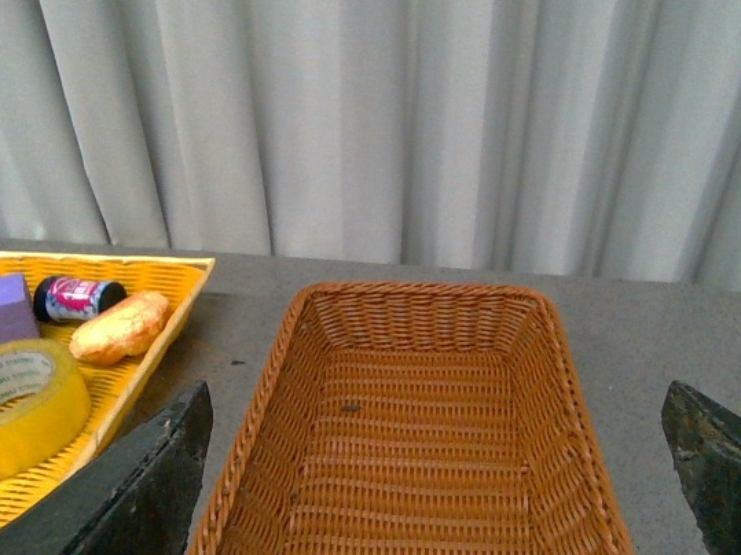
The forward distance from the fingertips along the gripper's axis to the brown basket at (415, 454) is 22.1 cm.
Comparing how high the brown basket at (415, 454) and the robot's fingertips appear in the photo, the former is lower.
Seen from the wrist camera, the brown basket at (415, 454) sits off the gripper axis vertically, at 26.6 cm down.
